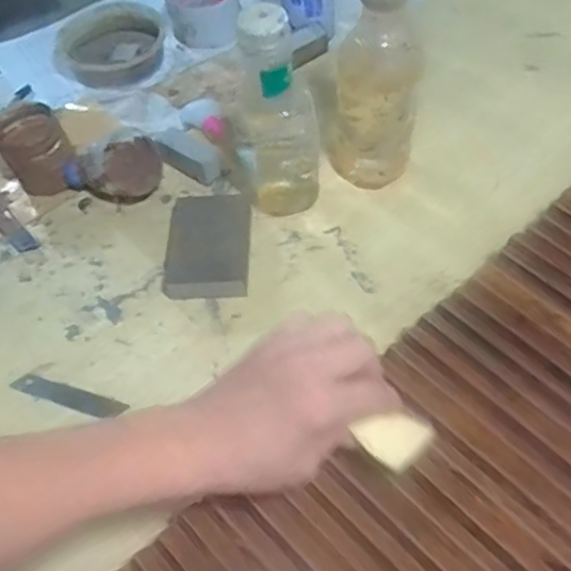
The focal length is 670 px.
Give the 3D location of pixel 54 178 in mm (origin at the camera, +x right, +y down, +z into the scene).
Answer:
(-233, -109, 697)

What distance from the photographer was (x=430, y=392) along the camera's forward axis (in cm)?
47.6

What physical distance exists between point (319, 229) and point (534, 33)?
35.8 cm

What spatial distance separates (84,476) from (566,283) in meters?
0.369

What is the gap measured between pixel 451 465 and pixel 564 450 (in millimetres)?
76

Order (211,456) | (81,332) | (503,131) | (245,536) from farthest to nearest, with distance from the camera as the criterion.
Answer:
(503,131) → (81,332) → (245,536) → (211,456)

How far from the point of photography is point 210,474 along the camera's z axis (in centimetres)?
36.0

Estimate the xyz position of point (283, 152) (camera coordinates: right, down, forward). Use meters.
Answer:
(-0.001, -0.118, 0.598)

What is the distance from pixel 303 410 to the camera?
367 millimetres

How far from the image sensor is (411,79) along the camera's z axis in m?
0.561

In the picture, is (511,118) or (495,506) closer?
(495,506)

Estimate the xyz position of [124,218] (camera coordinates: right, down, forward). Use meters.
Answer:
(-0.157, -0.065, 0.669)

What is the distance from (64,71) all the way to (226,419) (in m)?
0.572

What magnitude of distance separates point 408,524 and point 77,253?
0.395 metres

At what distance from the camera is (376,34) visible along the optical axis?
534 mm

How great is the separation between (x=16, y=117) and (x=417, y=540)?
549 millimetres

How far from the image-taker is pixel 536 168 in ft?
2.086

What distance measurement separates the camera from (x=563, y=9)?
758mm

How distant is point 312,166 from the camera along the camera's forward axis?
1.998ft

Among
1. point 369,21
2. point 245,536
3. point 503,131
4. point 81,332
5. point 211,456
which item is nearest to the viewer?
point 211,456

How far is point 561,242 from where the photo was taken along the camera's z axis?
528mm

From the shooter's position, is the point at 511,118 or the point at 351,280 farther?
the point at 511,118

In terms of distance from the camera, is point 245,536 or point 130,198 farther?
point 130,198
